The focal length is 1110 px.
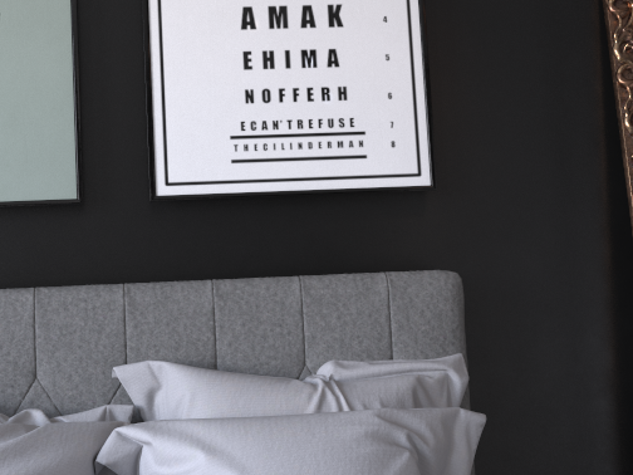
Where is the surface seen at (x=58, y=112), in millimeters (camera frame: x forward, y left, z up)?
(2945, 696, 336)

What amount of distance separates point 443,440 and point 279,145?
0.92 meters

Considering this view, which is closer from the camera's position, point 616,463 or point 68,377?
point 68,377

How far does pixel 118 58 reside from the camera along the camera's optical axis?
119 inches

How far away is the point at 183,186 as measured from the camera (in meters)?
3.00

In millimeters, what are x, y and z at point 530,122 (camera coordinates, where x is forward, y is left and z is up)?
(3227, -604, 328)

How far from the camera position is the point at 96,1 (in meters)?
3.03

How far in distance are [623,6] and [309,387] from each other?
1.45 metres

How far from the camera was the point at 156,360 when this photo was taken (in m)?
2.84

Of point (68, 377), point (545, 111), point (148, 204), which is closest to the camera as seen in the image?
point (68, 377)

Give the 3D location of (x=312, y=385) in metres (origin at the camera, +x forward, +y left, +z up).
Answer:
(2.76, 0.01, -0.36)

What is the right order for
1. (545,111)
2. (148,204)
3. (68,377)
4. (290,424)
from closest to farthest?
1. (290,424)
2. (68,377)
3. (148,204)
4. (545,111)

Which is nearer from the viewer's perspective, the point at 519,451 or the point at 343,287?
the point at 343,287

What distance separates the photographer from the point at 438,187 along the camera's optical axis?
3.17 metres

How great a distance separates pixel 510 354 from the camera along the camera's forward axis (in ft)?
10.4

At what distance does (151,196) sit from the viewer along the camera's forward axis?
9.75ft

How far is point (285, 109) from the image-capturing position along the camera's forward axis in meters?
3.05

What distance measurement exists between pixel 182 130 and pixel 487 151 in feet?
2.85

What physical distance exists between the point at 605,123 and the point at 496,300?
602 mm

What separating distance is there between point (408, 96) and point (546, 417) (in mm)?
963

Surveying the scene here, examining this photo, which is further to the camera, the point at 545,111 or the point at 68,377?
the point at 545,111

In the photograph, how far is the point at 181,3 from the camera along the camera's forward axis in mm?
3019

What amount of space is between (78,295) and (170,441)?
577mm
